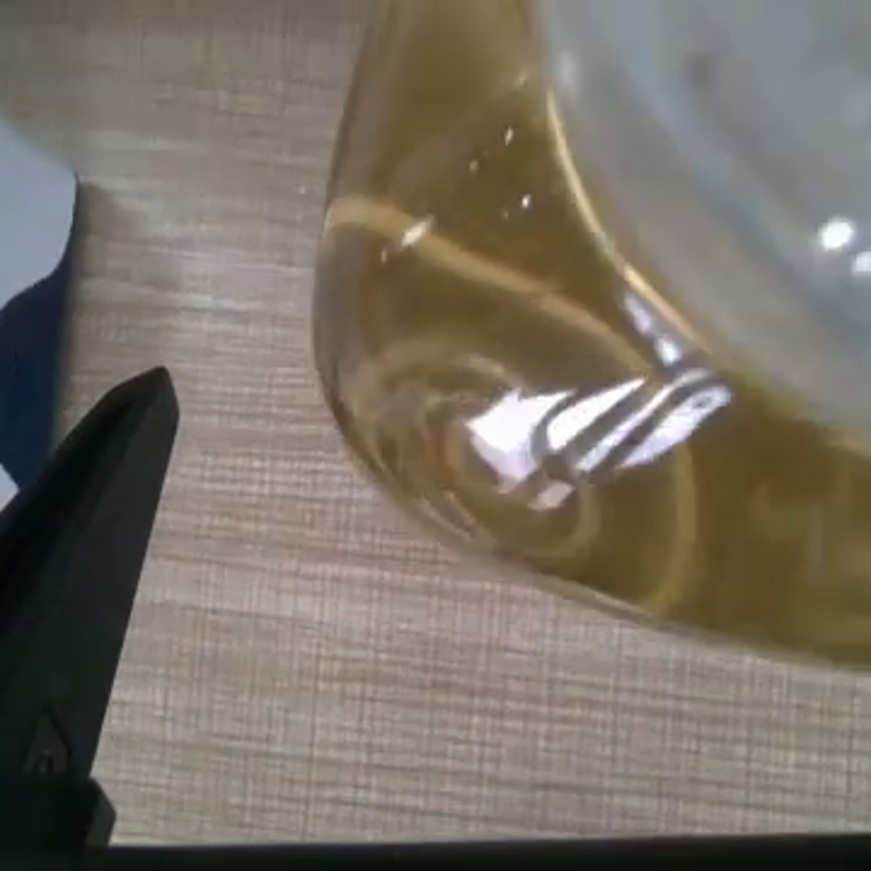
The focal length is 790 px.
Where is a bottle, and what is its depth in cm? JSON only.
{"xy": [521, 289], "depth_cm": 16.4}
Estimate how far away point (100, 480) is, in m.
0.095
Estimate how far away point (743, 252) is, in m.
0.174
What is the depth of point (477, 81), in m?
0.170
